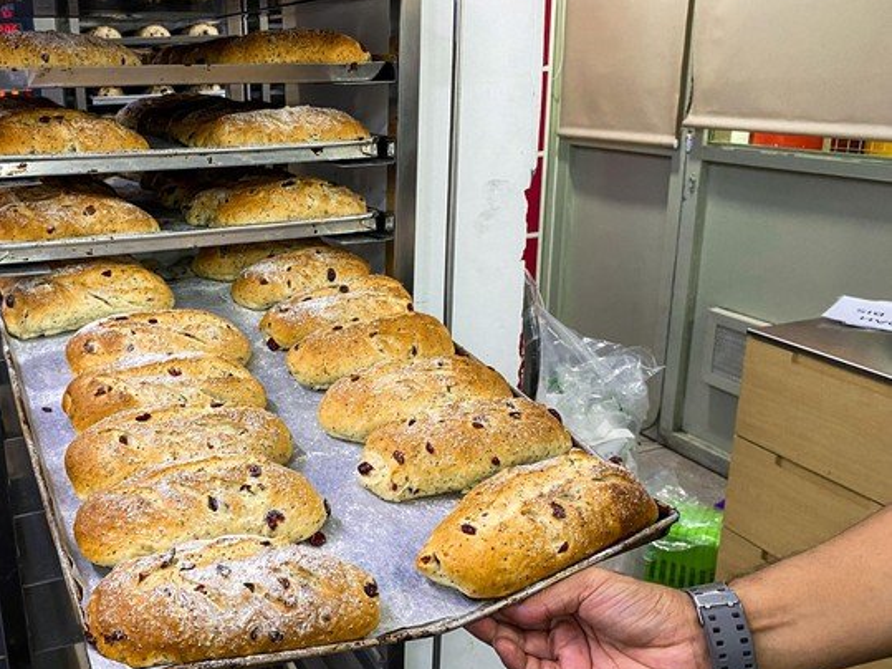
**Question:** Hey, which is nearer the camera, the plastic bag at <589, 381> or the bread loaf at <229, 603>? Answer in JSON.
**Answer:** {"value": "bread loaf"}

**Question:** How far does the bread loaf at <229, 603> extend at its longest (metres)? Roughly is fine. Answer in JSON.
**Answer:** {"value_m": 0.2}

